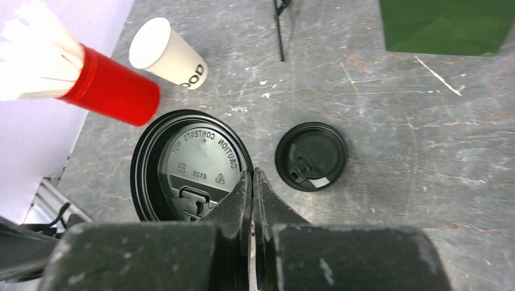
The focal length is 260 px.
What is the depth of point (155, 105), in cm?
53.6
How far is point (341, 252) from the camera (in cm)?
3.2
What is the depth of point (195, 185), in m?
0.172
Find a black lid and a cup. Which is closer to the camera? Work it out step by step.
Black lid: at (311, 154), depth ≈ 34.5 cm
Cup: at (161, 54), depth ≈ 39.3 cm
Depths: 34.5 < 39.3
Closer to the camera: black lid
